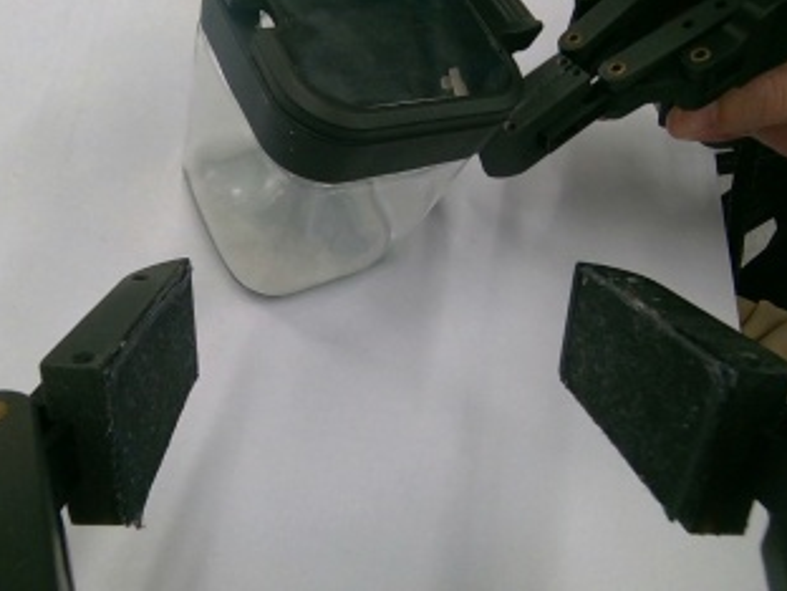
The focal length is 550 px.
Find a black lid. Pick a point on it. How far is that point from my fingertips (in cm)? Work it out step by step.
Where the fingertips would meet: pixel (374, 297), depth ≈ 11.2 cm
Black lid: pixel (372, 71), depth ≈ 13.1 cm
Forward = object depth − fingertip depth = 13.1 − 11.2 = 1.9 cm
Right of the fingertips ≈ 0.1 cm
Down from the fingertips ≈ -5.4 cm
Distance = √(forward² + right² + down²) = √(1.9² + 0.1² + (-5.4)²) = 5.7 cm
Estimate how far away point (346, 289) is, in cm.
20.3
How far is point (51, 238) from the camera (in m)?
0.18
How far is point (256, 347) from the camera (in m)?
0.18
